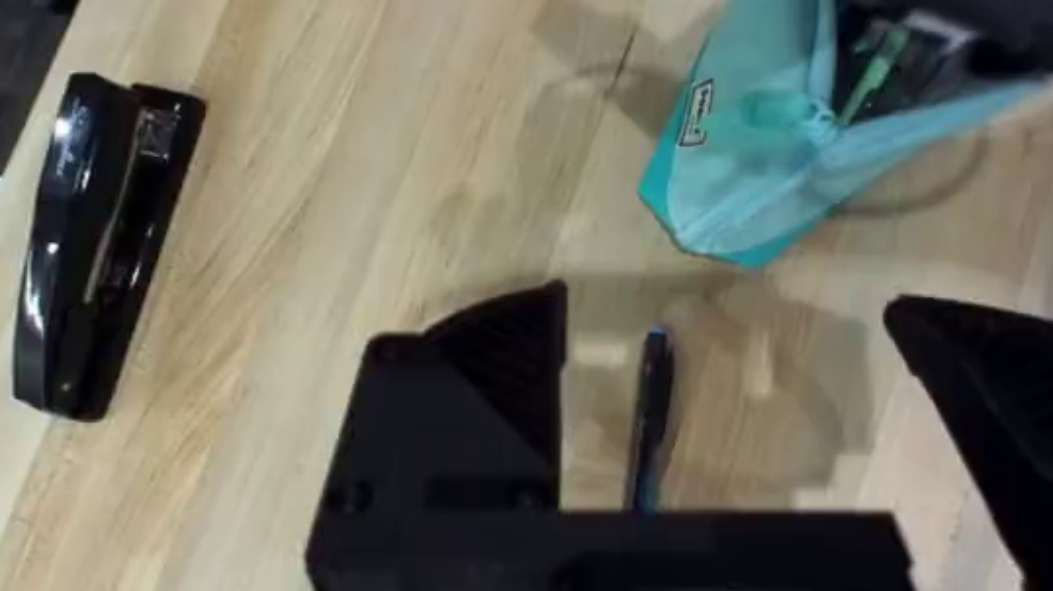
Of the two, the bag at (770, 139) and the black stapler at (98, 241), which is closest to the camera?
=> the bag
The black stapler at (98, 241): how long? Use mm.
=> 171 millimeters
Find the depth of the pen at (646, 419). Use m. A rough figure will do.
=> 0.36 meters
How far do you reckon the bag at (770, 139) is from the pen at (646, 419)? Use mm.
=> 152 millimeters
